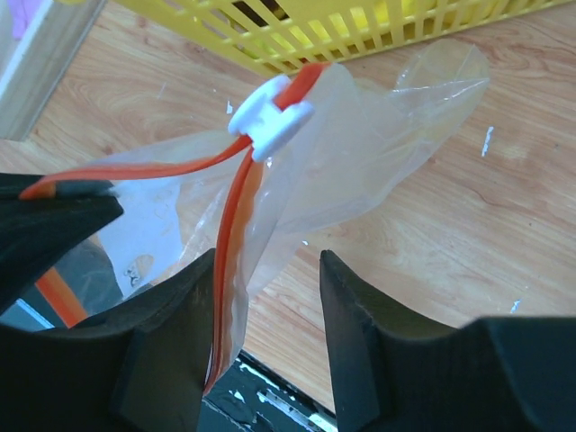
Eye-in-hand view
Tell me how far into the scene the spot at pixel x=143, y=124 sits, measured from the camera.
41.8 cm
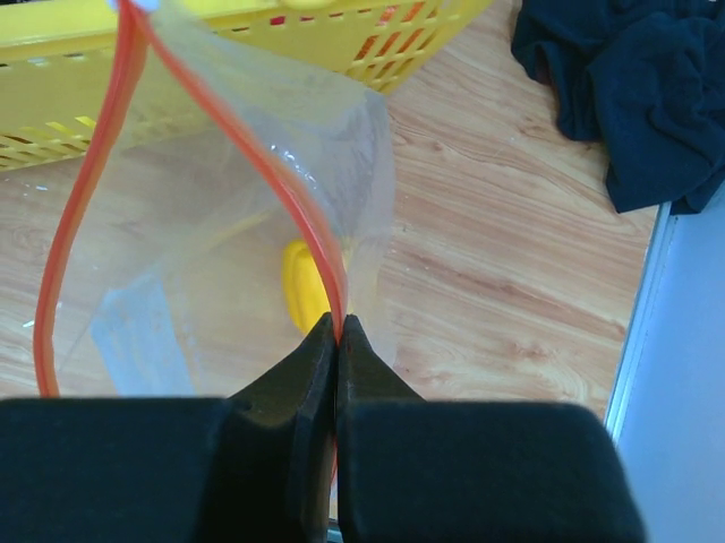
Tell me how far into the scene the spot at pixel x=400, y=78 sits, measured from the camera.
36.1 cm
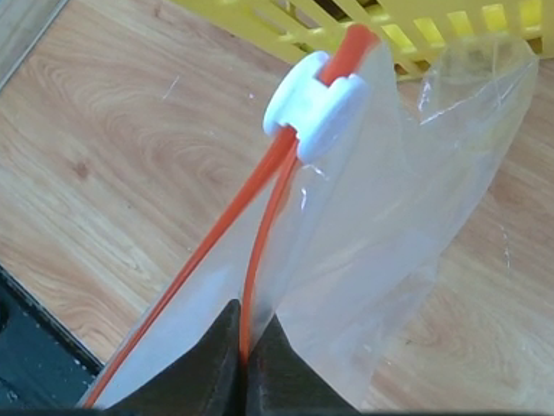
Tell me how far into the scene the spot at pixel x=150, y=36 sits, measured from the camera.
45.5 cm
